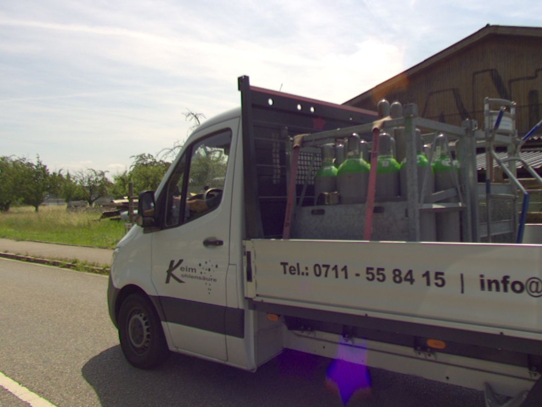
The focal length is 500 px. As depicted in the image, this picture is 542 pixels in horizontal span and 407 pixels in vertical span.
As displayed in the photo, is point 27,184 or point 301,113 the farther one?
point 27,184

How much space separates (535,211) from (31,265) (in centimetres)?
1400

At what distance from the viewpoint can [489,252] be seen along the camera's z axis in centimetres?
229

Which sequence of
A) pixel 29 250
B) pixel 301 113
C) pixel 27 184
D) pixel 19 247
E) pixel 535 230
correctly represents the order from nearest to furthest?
pixel 535 230
pixel 301 113
pixel 29 250
pixel 19 247
pixel 27 184

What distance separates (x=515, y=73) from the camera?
2.91 m

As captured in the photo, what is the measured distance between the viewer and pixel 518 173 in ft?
8.48

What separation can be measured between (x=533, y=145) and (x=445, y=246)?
0.69 m

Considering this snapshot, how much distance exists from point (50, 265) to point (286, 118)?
448 inches

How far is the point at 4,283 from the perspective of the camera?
34.6 ft

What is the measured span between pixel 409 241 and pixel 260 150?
1.32 meters

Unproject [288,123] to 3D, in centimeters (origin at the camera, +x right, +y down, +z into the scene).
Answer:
(13, -53, 338)

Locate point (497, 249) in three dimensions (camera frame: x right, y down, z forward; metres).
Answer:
(1.06, 0.21, 2.27)

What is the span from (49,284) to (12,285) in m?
0.64

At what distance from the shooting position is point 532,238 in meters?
2.32

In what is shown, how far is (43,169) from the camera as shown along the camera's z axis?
55.6 meters

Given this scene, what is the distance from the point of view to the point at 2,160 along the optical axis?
67.8 metres

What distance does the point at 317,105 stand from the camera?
10.6 feet

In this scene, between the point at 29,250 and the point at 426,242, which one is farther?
the point at 29,250

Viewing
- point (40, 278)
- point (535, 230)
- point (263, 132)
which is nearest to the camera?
point (535, 230)

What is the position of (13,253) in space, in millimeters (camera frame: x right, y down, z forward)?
(-7759, 1488, 15910)

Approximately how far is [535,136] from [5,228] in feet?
94.4

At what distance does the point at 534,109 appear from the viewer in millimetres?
2421
